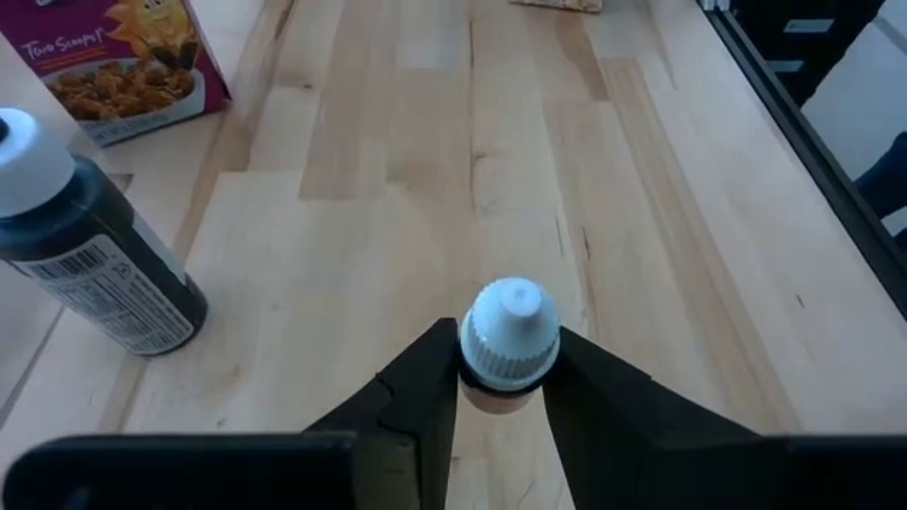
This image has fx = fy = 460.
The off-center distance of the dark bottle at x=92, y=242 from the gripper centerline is 11.6 centimetres to the left.
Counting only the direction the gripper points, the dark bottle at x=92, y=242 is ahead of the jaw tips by 2.9 centimetres.
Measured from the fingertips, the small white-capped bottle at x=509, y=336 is 3.1 centimetres away.
